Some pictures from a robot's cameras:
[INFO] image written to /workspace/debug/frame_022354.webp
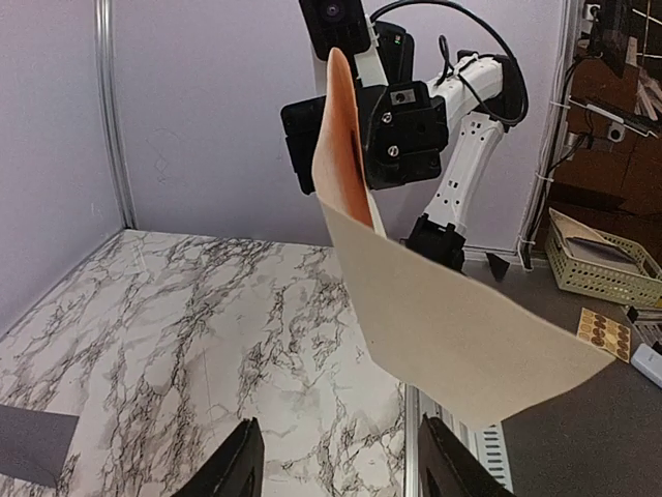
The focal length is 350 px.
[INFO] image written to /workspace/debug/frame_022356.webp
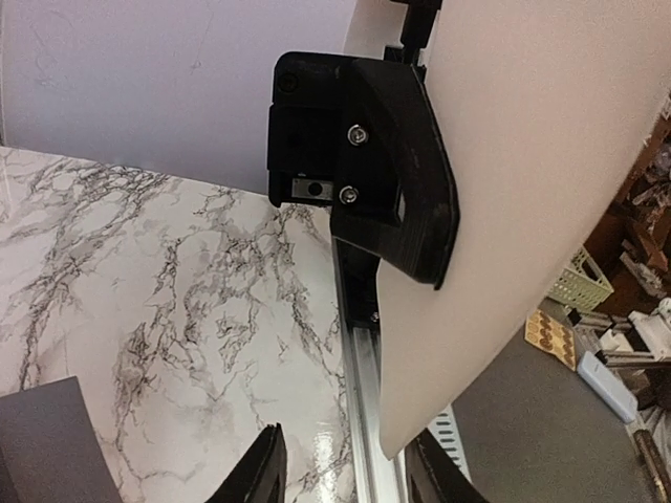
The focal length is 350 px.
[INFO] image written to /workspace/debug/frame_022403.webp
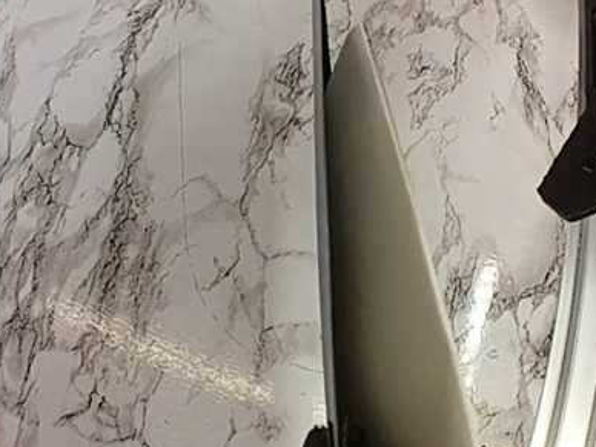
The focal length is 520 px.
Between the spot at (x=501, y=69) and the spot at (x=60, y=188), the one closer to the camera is the spot at (x=60, y=188).
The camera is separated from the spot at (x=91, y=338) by 10.6 inches.
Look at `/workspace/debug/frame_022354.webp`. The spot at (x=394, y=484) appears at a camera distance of 12.4 inches.
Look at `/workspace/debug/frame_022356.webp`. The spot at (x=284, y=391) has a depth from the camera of 12.5 inches.
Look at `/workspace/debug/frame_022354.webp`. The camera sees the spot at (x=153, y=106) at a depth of 27.6 inches.
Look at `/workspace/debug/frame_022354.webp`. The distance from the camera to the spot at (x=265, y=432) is 14.6 inches.
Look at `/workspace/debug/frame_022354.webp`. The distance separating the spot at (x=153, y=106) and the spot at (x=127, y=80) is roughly 4.2 inches.
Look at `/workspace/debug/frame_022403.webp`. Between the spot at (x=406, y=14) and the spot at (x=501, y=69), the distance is 3.3 inches.
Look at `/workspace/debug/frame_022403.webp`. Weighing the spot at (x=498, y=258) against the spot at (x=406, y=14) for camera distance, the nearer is the spot at (x=498, y=258).
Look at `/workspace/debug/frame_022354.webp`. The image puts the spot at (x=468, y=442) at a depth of 14.2 inches.
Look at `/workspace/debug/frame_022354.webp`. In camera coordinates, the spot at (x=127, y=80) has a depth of 26.4 inches.
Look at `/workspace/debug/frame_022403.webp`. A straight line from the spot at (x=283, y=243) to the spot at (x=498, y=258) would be 5.2 inches long.
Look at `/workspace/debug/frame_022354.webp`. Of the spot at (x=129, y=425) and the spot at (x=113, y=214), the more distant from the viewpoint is the spot at (x=113, y=214).
